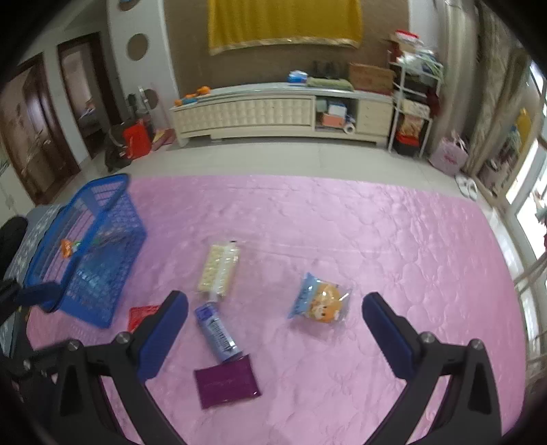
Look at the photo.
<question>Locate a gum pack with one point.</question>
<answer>(215,331)</answer>
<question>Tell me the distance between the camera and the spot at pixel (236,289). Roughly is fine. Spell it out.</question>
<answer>twenty-eight centimetres</answer>
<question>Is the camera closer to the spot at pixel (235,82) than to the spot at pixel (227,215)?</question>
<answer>no</answer>
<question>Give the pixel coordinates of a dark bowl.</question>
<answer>no dark bowl in view</answer>
